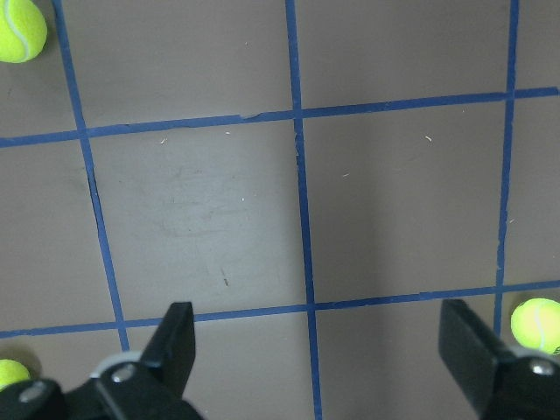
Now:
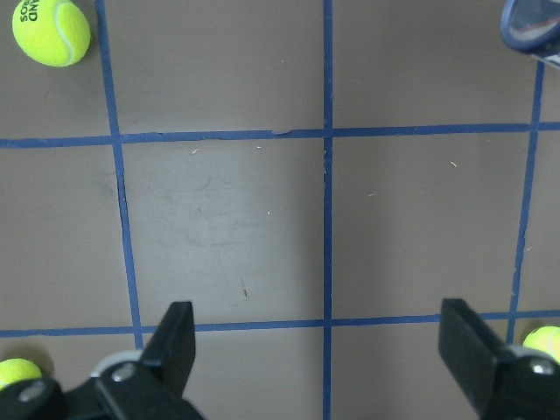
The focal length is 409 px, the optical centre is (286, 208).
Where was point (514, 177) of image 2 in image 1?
[491, 148]
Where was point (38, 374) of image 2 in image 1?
[26, 374]
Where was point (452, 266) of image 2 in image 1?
[434, 243]
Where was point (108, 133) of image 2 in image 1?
[74, 128]
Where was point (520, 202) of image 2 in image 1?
[499, 174]
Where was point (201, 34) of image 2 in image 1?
[160, 20]
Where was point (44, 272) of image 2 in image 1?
[22, 272]
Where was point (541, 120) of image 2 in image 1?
[516, 87]
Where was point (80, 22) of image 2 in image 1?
[34, 15]
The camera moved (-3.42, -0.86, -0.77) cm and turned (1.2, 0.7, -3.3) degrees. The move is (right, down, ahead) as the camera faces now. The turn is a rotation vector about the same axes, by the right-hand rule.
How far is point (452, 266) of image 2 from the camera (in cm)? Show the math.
Same point in image 1: (434, 243)
Lens distortion: small
With the camera's turn undone = (434, 243) rotated by (-1.2, -0.7, 3.3) degrees = (426, 260)
Disparity in x = 426 - 452 = -26 px
Pixels from centre = 426 - 286 = 140 px
Depth = (focal length * move right - pixels from centre * move ahead) / disparity = (409 * (-3.42) - 140 * (-0.77)) / (-26) = (-1398.78 - (-107.8)) / (-26) = -1290.98 / (-26) = 49.7 cm
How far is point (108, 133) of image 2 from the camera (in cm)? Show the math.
Same point in image 1: (74, 128)
Lens distortion: small
With the camera's turn undone = (74, 128) rotated by (-1.2, -0.7, 3.3) degrees = (73, 124)
Disparity in x = 73 - 108 = -35 px
Pixels from centre = 73 - 286 = -213 px
Depth = (focal length * move right - pixels from centre * move ahead) / disparity = (409 * (-3.42) - (-213) * (-0.77)) / (-35) = (-1398.78 - 164.01) / (-35) = -1562.79 / (-35) = 44.7 cm
